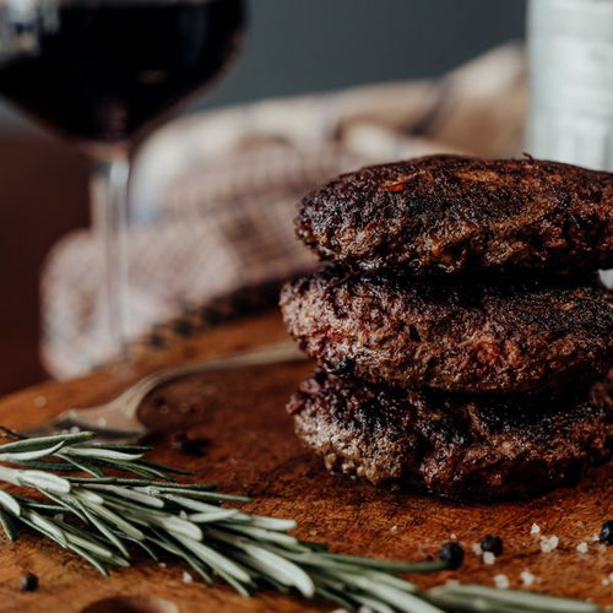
<question>Tell me the distance from the viewpoint to the surface at [499, 378]. A rough figure will do.</question>
<answer>The surface at [499, 378] sits about 466 mm away.</answer>
<question>What's the distance to the top burger patty at [471, 217] from the camera position? A rough figure will do.</question>
<answer>Roughly 465 mm.</answer>
<question>Is the checkered cloth at [255, 199] more in the foreground than the bottom burger patty at [460, 435]?</question>
<answer>Nope</answer>
<question>How far off is the silver fork at [129, 400] from the top burger patty at [471, 217]? A rough figure will do.</question>
<answer>They're about 142 mm apart.</answer>
<question>Between the silver fork at [129, 400] and the surface at [558, 367], which is nearer the lens?</question>
<answer>The surface at [558, 367] is nearer.</answer>
<question>Along the viewing direction, how far away is the stack of burger patty at [465, 325]? A rough figure will do.</question>
<answer>Approximately 467 mm.</answer>
<question>Is the surface at [374, 313] less than 900 mm away from where the picture was taken?</question>
<answer>Yep</answer>
